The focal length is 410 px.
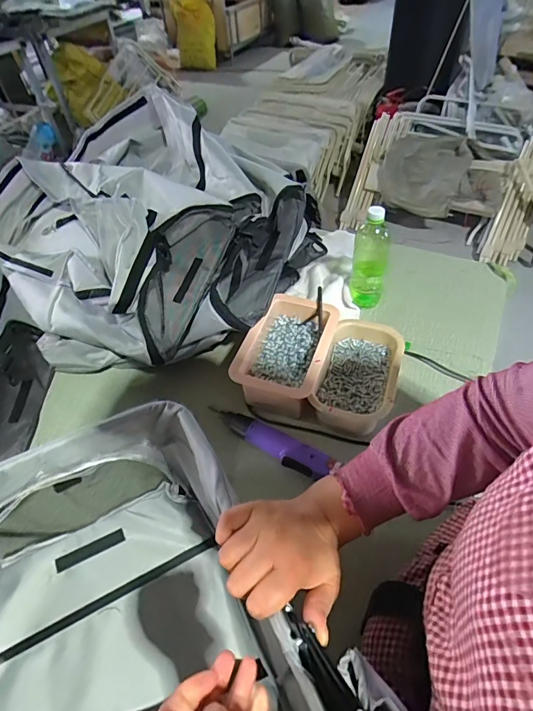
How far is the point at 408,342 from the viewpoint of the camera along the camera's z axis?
0.783 m

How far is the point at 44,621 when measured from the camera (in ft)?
1.663

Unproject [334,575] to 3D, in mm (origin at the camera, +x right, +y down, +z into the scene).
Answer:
(58, 188, 354)

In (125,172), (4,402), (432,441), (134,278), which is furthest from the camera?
(125,172)

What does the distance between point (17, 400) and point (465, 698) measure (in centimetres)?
76.0

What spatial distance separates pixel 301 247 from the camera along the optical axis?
0.906m

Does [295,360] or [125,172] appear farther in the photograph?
[125,172]

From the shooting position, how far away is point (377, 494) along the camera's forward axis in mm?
377

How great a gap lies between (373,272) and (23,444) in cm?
70.9

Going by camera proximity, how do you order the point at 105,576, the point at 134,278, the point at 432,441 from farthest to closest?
the point at 134,278, the point at 105,576, the point at 432,441

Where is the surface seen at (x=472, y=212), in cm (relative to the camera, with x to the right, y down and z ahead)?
(115.0, -79.9, 230.6)

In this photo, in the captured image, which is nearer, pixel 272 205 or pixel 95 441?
pixel 95 441

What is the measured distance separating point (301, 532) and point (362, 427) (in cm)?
30.7

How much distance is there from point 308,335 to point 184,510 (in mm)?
356

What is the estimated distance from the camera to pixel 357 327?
733 mm

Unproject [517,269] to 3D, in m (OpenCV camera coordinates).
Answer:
(1.333, -0.459, 2.199)

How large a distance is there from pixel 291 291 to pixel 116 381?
40.6 cm

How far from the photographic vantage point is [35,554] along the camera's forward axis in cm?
55.7

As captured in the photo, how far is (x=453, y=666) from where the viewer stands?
0.802ft

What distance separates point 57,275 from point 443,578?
0.818 metres

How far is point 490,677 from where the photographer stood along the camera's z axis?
0.204m

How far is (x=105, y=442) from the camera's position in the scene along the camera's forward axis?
469 mm

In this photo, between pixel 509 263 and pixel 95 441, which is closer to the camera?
pixel 95 441
